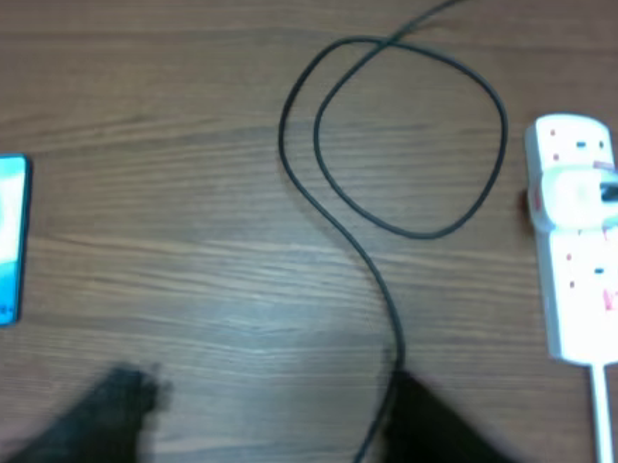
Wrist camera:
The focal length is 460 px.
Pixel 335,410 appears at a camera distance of 38 centimetres.
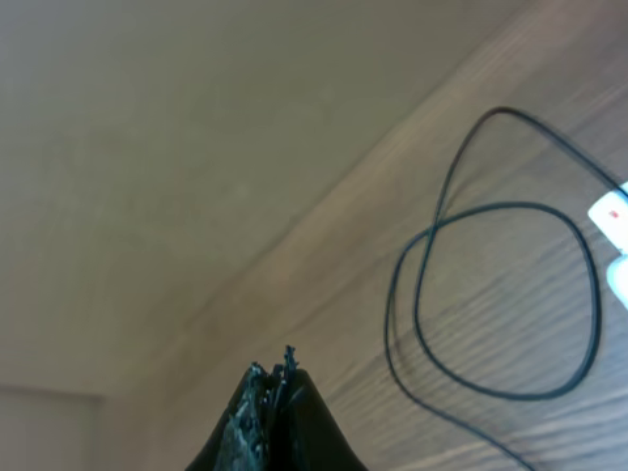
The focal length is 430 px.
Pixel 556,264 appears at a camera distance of 37 centimetres.
